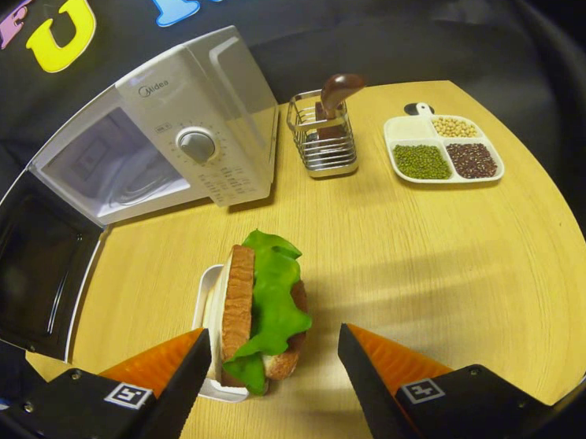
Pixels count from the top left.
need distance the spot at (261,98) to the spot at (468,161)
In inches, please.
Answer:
13.1 in
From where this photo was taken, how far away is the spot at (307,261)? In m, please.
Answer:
Looks like 0.276 m.
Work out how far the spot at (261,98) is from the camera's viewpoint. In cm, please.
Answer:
Approximately 37.6 cm.
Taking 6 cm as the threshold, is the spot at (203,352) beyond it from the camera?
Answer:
Yes
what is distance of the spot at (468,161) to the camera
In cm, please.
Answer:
The depth is 25.2 cm.
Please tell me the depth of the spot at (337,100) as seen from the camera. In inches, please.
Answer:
Depth: 7.3 in.
